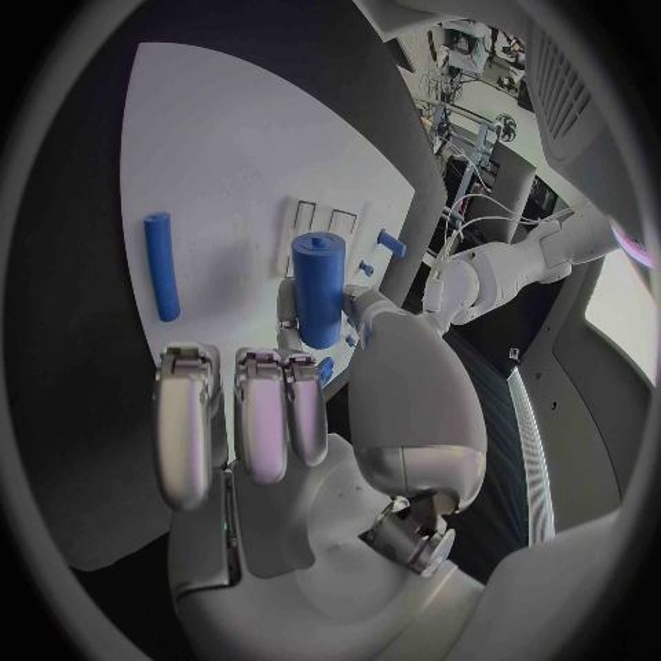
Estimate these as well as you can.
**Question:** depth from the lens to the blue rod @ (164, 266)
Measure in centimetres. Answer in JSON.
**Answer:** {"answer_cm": 7.4}

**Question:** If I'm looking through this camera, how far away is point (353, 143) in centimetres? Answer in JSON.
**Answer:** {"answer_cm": 14.8}

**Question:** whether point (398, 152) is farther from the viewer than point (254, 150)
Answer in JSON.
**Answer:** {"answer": true}

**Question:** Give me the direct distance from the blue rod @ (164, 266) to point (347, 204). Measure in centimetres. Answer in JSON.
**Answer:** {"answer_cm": 17.7}

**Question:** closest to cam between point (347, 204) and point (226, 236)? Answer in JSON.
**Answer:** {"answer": "point (226, 236)"}

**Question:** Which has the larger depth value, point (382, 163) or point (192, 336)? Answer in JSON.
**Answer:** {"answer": "point (382, 163)"}

